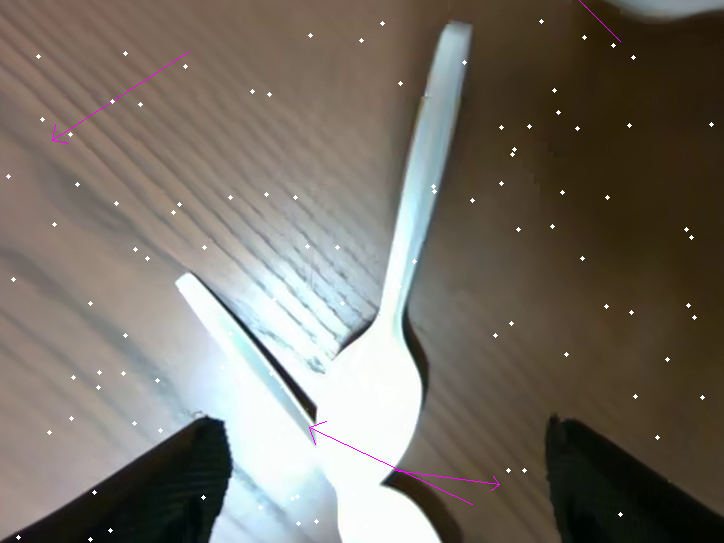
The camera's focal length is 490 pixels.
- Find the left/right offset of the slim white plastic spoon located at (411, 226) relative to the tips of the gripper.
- 1.0 cm to the right.
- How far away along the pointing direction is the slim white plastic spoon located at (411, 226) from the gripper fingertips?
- 9.3 cm.
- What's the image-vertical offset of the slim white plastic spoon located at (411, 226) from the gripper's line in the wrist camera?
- 0.9 cm up.
